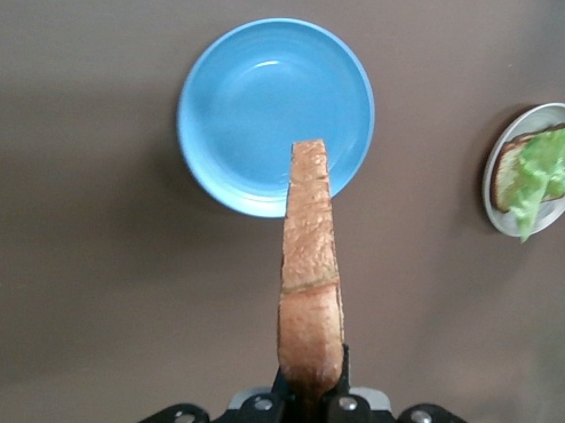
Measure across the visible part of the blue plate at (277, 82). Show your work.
Real span ≈ 19.8 cm
Edge pixels: (183, 151), (367, 79)
Span in the image = sqrt((367 - 183)^2 + (151 - 79)^2) = 198 px
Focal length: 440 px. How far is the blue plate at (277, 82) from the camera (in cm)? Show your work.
Depth = focal length * real span / span in the image = 440 * 19.8 / 198 = 44.0 cm
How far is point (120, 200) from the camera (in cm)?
42.4
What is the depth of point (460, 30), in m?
0.52
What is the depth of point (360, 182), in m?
0.54
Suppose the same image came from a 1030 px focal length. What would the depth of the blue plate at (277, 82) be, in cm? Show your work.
Depth = focal length * real span / span in the image = 1030 * 19.8 / 198 = 103.0 cm
